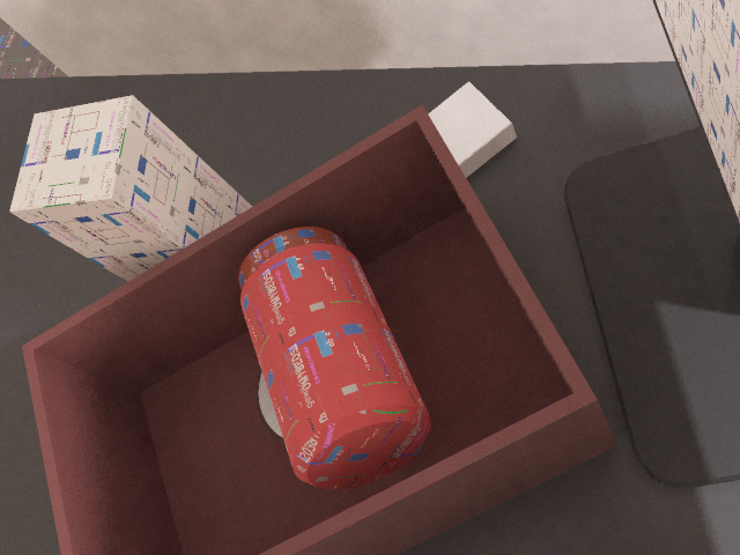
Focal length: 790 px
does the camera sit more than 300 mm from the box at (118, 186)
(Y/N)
Y
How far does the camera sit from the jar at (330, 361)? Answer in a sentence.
In camera coordinates, the jar at (330, 361) has a depth of 420 mm.
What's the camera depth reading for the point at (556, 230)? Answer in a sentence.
The distance from the camera to the point at (556, 230) is 538 mm.
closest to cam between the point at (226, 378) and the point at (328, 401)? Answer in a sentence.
Checking the point at (226, 378) against the point at (328, 401), the one with less depth is the point at (328, 401).
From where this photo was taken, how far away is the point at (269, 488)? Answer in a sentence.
The point at (269, 488) is at a depth of 538 mm.
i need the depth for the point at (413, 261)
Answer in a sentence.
The depth of the point at (413, 261) is 564 mm.
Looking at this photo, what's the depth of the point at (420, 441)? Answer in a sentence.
The image puts the point at (420, 441) at a depth of 436 mm.
